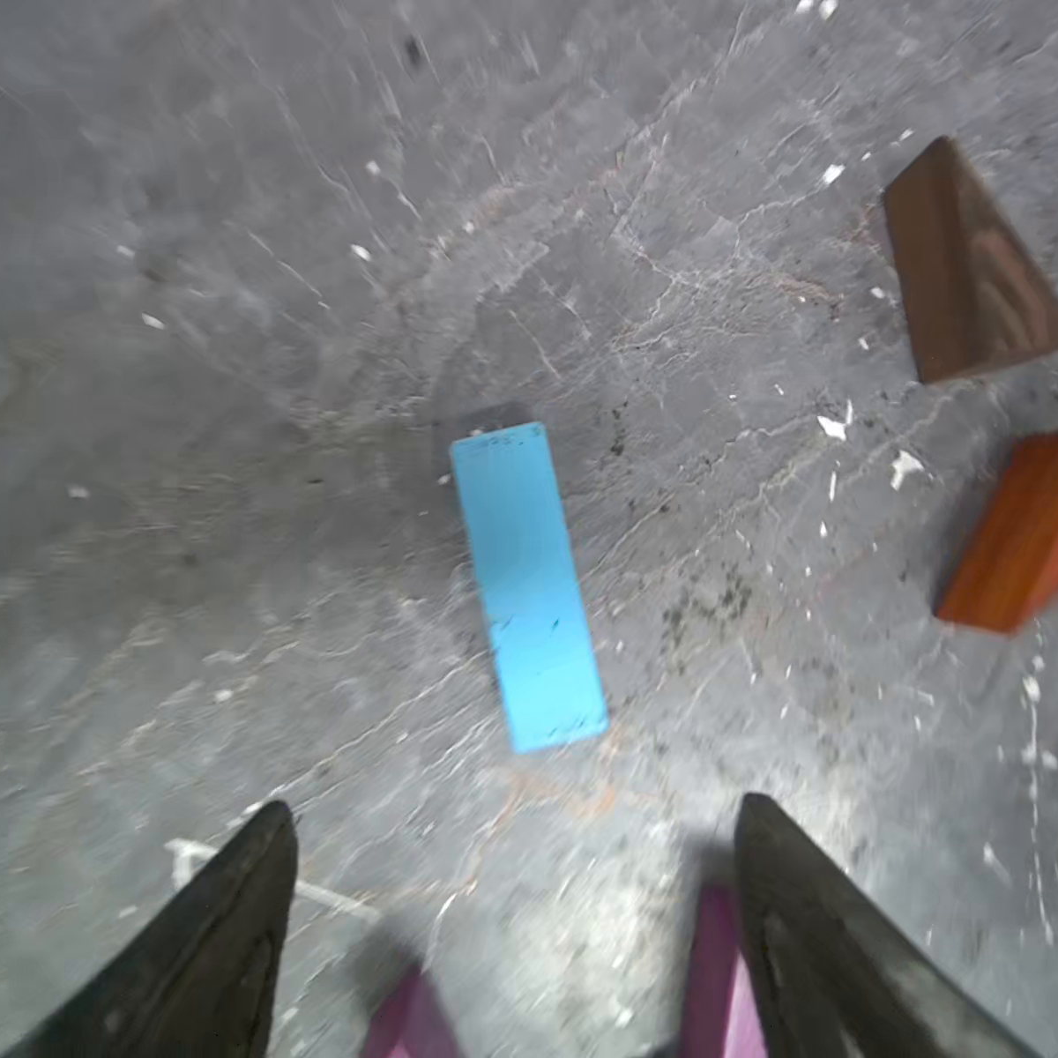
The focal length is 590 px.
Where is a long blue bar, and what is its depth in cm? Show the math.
Pixel: (526, 588)
Edge pixels: (479, 597), (577, 577)
Size in pixels = √((577 − 479)² + (597 − 577)²) = 100 px
Physical size ≈ 2.9 cm
Distance from the camera = focal length × physical size / size in pixels = 590 × 2.9 / 100 = 17.1 cm
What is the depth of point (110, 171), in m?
0.196
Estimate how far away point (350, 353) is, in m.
0.190
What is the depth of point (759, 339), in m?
0.185
